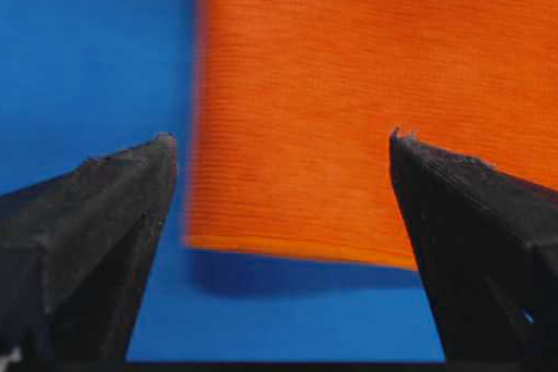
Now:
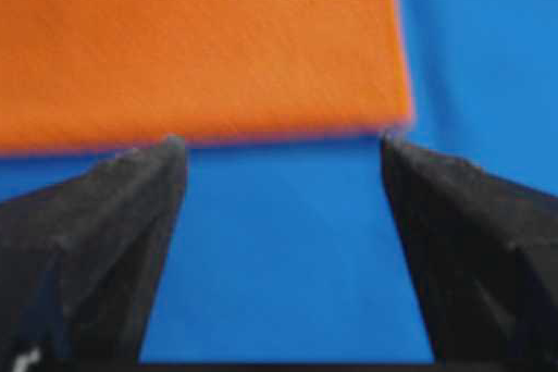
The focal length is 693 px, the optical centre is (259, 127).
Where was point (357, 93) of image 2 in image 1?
out of view
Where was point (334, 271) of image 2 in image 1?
out of view
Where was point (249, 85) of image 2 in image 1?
hidden
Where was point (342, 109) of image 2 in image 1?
hidden
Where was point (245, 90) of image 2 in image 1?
hidden
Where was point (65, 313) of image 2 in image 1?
on the gripper
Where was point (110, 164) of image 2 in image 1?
on the gripper
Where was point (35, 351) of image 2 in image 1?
on the gripper
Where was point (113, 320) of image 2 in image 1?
on the gripper
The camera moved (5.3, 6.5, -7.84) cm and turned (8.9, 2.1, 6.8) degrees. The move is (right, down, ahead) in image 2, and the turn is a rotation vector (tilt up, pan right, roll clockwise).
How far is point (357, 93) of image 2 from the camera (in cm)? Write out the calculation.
In image 1: out of view, so can't triangulate
Depth by eye ≈ 29.5 cm
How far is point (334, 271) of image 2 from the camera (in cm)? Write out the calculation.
In image 1: out of view, so can't triangulate
Depth by eye ≈ 27.7 cm
